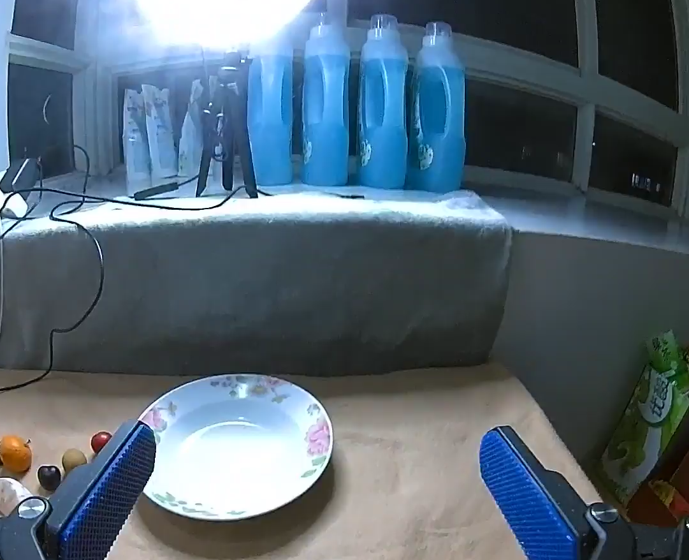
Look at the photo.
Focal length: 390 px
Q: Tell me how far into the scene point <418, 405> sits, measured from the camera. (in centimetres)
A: about 38.7 cm
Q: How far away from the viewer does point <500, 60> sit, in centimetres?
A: about 101.4 cm
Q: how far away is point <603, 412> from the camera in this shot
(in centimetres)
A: about 54.4 cm
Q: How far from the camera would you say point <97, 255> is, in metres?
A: about 0.357 m
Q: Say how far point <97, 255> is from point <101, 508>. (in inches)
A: about 14.5 in
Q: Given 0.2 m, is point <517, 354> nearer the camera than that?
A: no
